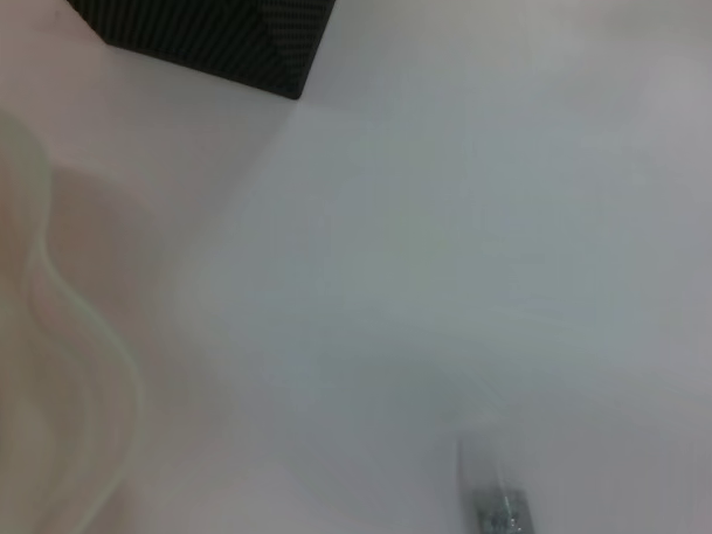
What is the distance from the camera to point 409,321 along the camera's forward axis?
212 mm

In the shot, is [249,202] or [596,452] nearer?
[596,452]

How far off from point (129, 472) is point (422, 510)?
0.285 feet

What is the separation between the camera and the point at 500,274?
211mm

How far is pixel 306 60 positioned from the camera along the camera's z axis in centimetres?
22.3

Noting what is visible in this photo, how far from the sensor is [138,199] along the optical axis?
0.228 meters

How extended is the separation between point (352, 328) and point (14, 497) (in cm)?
11.2

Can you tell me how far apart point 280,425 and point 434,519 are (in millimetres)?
51

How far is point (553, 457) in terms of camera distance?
0.200 metres

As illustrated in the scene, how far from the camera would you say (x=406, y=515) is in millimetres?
201

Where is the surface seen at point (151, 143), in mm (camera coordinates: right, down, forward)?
(-66, -40, 231)

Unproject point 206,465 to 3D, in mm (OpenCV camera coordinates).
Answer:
(-44, 59, 210)

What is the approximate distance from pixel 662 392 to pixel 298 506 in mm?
108

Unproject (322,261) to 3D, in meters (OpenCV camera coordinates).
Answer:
(-0.010, -0.002, 0.218)

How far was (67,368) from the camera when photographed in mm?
217

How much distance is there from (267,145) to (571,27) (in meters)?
0.101

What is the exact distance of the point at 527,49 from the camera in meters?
0.224

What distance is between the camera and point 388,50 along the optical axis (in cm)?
22.9

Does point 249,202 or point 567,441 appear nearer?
point 567,441
